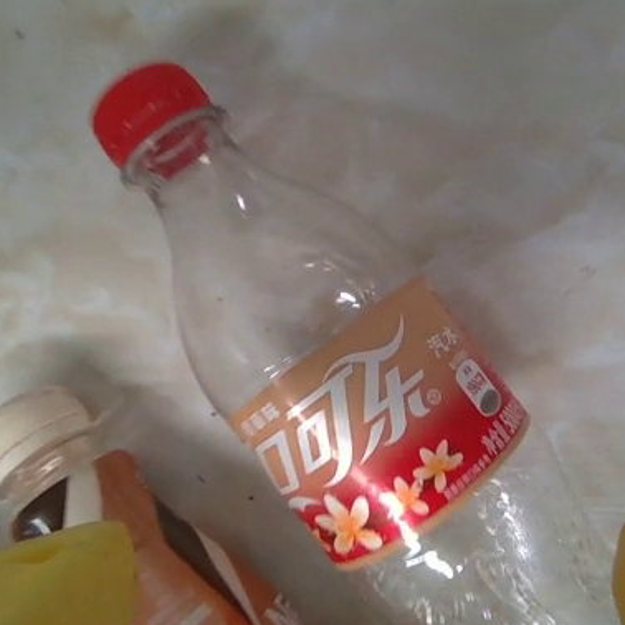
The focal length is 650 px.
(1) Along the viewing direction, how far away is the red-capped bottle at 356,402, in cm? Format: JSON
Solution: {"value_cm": 13.8}
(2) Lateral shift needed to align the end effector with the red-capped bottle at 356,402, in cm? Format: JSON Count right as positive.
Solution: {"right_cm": -0.4}
